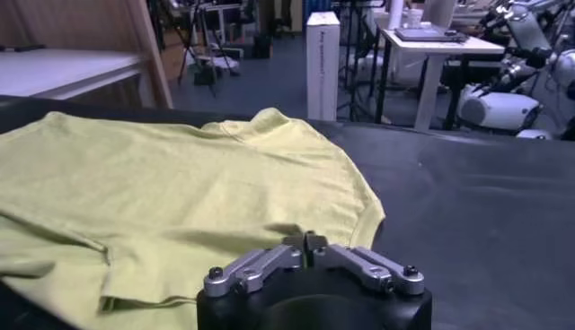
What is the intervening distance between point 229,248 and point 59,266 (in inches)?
5.48

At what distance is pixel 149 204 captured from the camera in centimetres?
31.4

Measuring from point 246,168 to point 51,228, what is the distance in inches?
8.04

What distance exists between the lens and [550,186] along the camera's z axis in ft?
1.084

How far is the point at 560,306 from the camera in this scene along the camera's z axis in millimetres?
211

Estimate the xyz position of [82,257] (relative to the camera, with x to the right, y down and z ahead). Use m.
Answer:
(-0.177, 0.075, 0.251)

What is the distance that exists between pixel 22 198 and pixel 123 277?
0.653ft

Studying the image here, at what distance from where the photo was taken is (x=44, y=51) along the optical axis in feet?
4.067

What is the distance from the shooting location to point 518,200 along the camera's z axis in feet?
1.022

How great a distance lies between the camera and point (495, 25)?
205.6cm

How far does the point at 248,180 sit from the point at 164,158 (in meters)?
0.134

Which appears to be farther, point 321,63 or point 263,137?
point 321,63

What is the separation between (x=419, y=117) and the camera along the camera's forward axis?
4.362ft

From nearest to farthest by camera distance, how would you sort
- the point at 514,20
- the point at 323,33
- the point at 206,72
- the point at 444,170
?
the point at 444,170 → the point at 323,33 → the point at 514,20 → the point at 206,72

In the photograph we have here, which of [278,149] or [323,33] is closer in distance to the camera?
[278,149]

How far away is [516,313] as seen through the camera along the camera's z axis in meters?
0.206

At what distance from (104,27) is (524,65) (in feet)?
7.154

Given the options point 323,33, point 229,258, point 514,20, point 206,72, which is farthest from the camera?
point 206,72

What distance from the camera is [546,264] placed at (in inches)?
9.47

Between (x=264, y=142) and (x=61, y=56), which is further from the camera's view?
(x=61, y=56)

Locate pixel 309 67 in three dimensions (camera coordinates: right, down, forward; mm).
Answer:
(73, -374, 1083)

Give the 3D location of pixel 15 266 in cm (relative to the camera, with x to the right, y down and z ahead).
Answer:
(-22.6, 8.0, 24.3)

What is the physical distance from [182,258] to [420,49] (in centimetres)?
112.1
